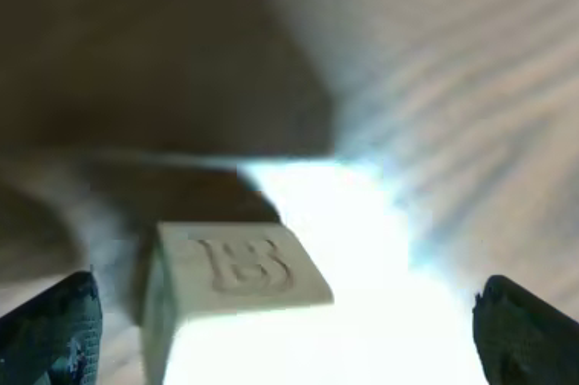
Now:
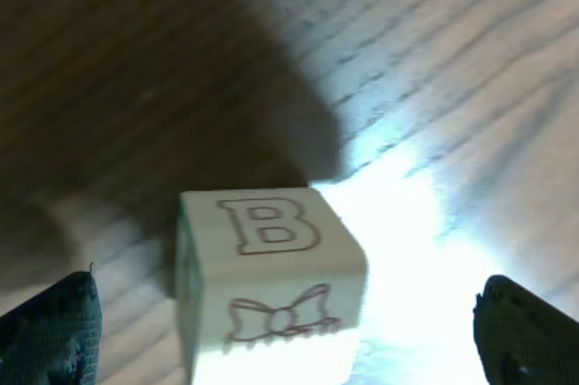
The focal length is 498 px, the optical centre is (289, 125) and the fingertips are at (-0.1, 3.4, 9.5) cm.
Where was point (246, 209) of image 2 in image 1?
[222, 246]
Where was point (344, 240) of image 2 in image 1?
[314, 280]
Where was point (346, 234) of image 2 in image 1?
[316, 274]
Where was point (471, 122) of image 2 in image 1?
[436, 172]
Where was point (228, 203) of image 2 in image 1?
[205, 239]
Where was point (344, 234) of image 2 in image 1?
[314, 274]
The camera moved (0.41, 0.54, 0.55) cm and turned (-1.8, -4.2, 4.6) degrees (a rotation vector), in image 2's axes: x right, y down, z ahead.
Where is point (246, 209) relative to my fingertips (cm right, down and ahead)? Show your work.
Match in image 1: (222, 246)
Lens distortion: small
Without the rotation = (222, 246) rotated by (1.8, 4.2, -4.6) degrees = (268, 232)
Disparity in y = 232 - 209 = 23 px
Pixels from centre = 232 - 125 = 107 px
Depth = (focal length * move down - pixels from centre * move ahead) / disparity = (498 * 0.54 - 107 * 0.55) / 23 = (268.92 - 58.85) / 23 = 210.07 / 23 = 9.1 cm
Right of the camera = (x - centre x) * depth / focal length = (246 - 289) * 9.1 / 498 = -0.8 cm
Down from the camera = (y - centre y) * depth / focal length = (209 - 125) * 9.1 / 498 = 1.5 cm
Offset = (right, down, depth) - fingertips = (-0.8, 1.5, 9.1) - (-0.1, 3.4, 9.5) = (-0.7, -1.9, -0.4) cm
If I closed now, would that point be between the fingertips? maybe
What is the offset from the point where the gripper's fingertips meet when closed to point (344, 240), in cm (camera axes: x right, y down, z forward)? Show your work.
Match in image 1: (314, 280)
Lens distortion: small
Without the rotation = (314, 280) rotated by (1.8, 4.2, -4.6) degrees = (362, 260)
Disparity in y = 260 - 240 = 20 px
Pixels from centre = 260 - 125 = 135 px
Depth = (focal length * move down - pixels from centre * move ahead) / disparity = (498 * 0.54 - 135 * 0.55) / 20 = (268.92 - 74.25) / 20 = 194.67 / 20 = 9.7 cm
Right of the camera = (x - centre x) * depth / focal length = (344 - 289) * 9.7 / 498 = 1.1 cm
Down from the camera = (y - centre y) * depth / focal length = (240 - 125) * 9.7 / 498 = 2.2 cm
Offset = (right, down, depth) - fingertips = (1.1, 2.2, 9.7) - (-0.1, 3.4, 9.5) = (1.2, -1.2, 0.2) cm
If I closed now, would that point be between the fingertips? maybe
